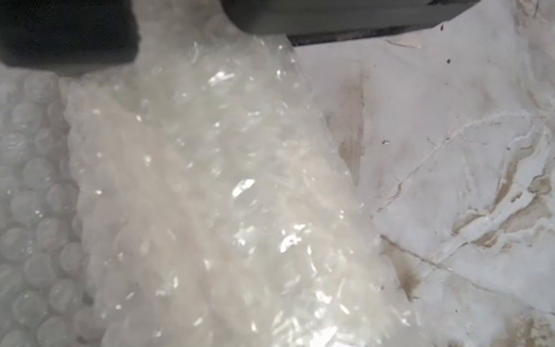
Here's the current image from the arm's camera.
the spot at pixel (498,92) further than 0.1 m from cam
yes
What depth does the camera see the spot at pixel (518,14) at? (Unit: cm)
The camera is 24.8 cm from the spot at pixel (518,14).
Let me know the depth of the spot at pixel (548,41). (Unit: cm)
24.8 cm or so.
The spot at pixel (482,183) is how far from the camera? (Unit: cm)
About 19.4 cm.
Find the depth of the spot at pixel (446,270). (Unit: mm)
Depth: 172 mm.
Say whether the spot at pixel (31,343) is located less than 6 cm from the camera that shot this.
no
